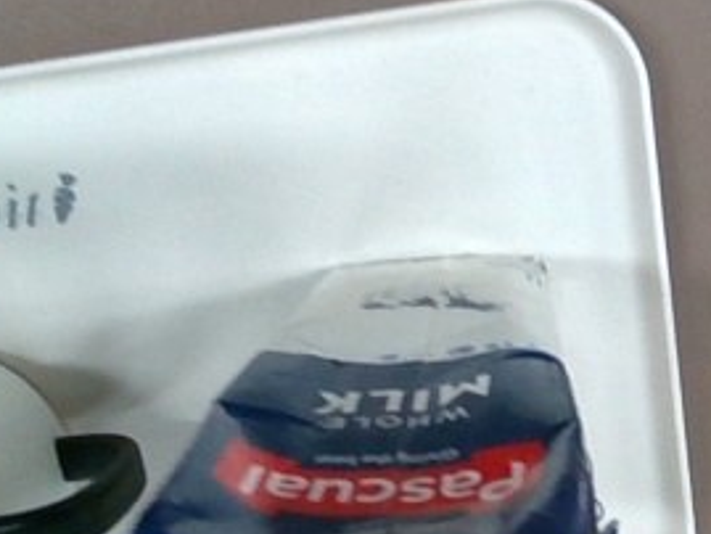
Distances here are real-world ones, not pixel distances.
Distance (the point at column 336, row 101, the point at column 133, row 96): 6.7 cm
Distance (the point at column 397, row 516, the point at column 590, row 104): 18.8 cm
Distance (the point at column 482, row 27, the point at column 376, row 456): 17.3 cm
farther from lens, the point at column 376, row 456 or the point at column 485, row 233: The point at column 485, row 233
